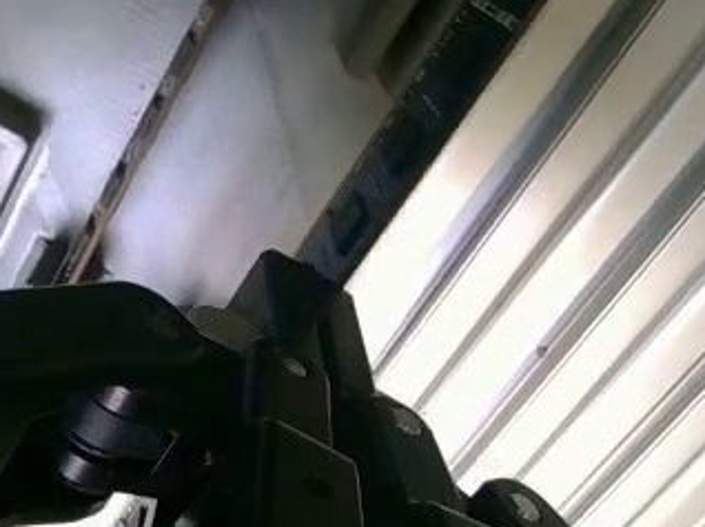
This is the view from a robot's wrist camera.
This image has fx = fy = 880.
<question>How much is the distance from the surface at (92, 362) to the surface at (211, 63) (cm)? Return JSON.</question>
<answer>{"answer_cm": 11.4}</answer>
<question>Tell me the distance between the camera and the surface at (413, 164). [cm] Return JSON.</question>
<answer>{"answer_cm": 14.7}</answer>
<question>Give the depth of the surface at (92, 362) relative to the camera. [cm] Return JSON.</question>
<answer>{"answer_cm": 9.6}</answer>
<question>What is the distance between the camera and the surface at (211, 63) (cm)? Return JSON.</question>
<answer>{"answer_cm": 19.5}</answer>
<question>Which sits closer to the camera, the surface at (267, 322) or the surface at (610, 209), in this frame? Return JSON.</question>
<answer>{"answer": "surface at (267, 322)"}</answer>
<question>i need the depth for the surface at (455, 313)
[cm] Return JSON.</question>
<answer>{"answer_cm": 23.4}</answer>
